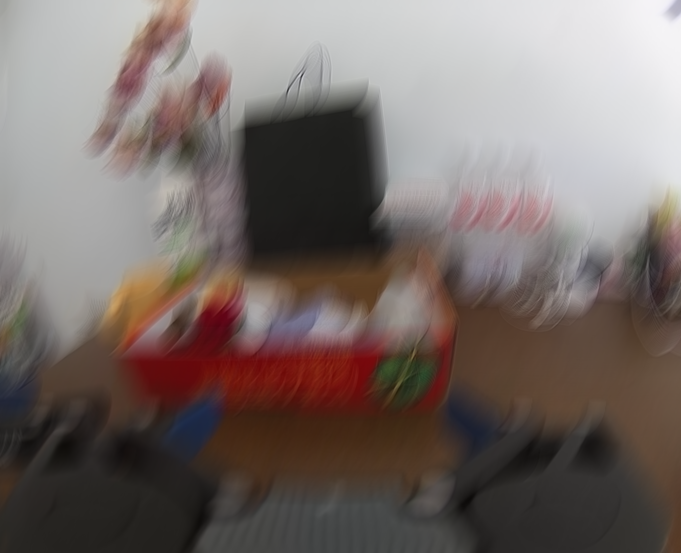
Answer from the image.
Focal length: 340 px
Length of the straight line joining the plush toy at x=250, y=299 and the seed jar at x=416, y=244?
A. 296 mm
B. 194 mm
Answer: A
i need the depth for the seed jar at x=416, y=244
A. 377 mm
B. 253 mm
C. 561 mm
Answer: C
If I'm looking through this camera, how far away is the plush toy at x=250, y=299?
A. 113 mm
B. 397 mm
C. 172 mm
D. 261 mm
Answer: B
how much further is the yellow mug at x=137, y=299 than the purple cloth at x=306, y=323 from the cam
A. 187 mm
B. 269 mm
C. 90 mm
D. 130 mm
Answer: C
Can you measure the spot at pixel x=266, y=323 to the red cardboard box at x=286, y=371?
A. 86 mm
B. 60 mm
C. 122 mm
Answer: C
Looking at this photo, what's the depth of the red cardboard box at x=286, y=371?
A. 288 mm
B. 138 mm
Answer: A
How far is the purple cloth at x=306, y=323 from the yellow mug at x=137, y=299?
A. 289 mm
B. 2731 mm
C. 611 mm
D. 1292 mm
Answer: A
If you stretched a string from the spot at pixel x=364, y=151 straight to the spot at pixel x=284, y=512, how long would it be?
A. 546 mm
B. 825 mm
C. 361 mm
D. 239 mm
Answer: A
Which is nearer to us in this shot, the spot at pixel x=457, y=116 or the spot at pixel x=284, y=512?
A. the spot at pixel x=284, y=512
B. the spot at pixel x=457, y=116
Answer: A
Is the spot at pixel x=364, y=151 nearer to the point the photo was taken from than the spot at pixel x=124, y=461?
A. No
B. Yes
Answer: A
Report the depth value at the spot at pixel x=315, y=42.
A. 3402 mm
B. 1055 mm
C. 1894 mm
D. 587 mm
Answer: D
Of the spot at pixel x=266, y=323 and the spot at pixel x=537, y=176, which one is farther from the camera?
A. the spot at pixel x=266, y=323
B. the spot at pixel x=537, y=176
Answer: B
